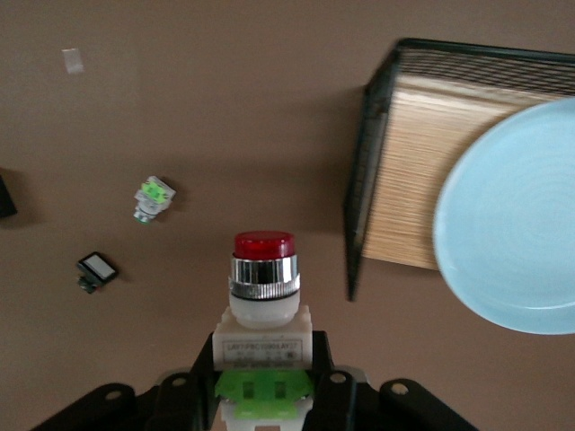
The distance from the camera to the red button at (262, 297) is 13 centimetres.
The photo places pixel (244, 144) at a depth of 45 centimetres.
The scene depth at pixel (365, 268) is 48 centimetres.
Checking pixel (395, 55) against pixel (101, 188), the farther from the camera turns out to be pixel (101, 188).
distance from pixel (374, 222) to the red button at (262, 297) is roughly 19 centimetres
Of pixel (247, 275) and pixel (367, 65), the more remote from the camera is pixel (367, 65).
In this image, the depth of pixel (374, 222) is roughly 30 centimetres.
